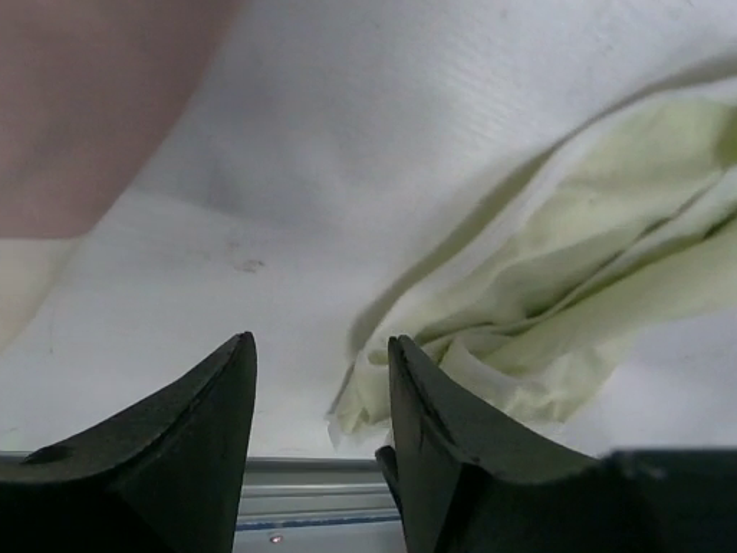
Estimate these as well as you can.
What distance separates the spot at (444,405) from the spot at (441,118), in cm? ~9.7cm
So how far away from us is the spot at (132,94) in this picture, in cm? ~12.7cm
What is the depth value of the spot at (444,405), in cm? ~9.5cm
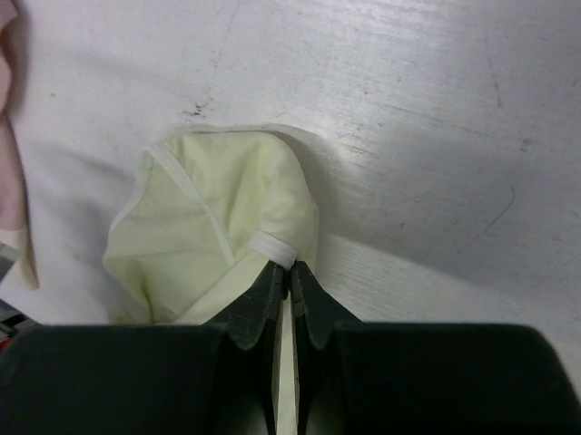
What distance separates the spot at (566,121) from the spot at (229,169), in cm? ~12.5cm
So how far away from us is the spot at (229,169) in this picture, in cm? ~16.1cm
What is the depth value of the spot at (443,71), in cm? ~12.0cm
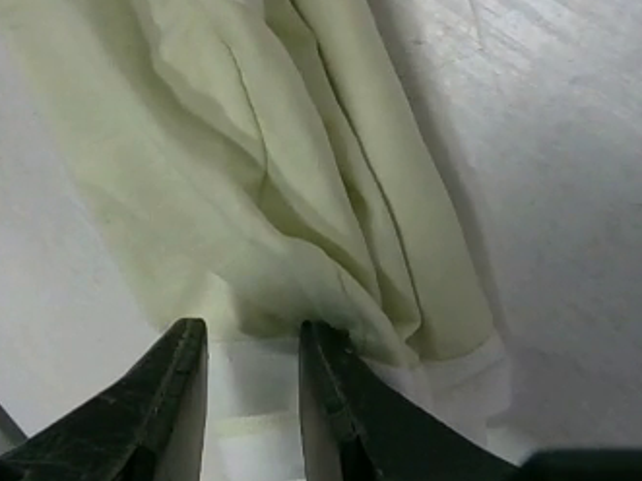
What distance separates the spot at (559,280) from the spot at (24,402), in cm? ~21.0cm
So how far away from us is the spot at (536,404) in this picture, in cm? ~14.2cm
What is the depth value of the spot at (559,280), in cm? ~13.0cm
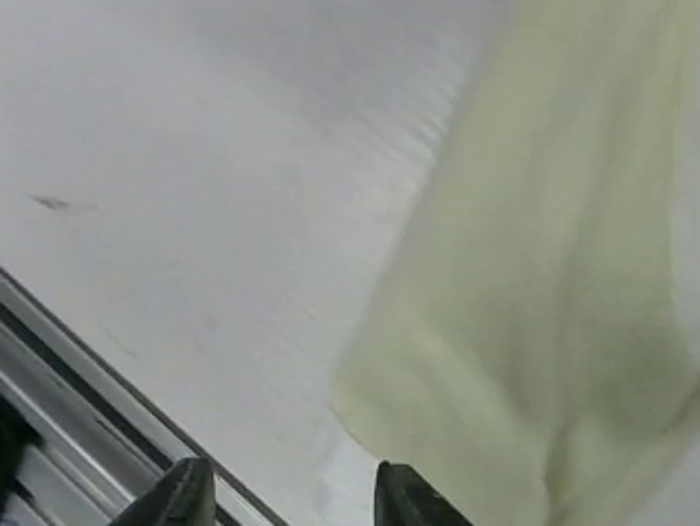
What distance separates the spot at (377,137) from the spot at (366,502), in cm? ~10.9cm
So how far away from us is the spot at (377,137) in this picture, in cm? ~23.4cm
What is the depth value of the spot at (542,229), in cm? ~21.8cm
